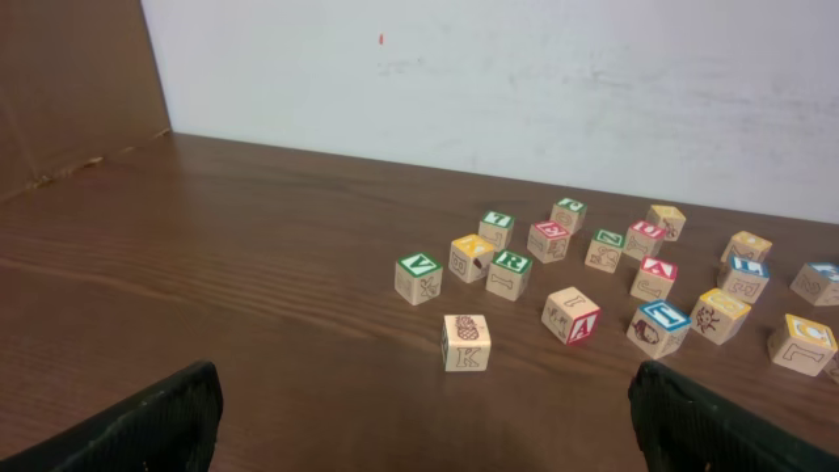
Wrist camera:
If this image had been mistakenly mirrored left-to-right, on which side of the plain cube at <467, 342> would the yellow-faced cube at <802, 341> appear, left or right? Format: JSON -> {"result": "left"}
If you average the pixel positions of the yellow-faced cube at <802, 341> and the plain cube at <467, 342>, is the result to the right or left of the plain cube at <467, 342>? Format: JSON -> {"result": "right"}
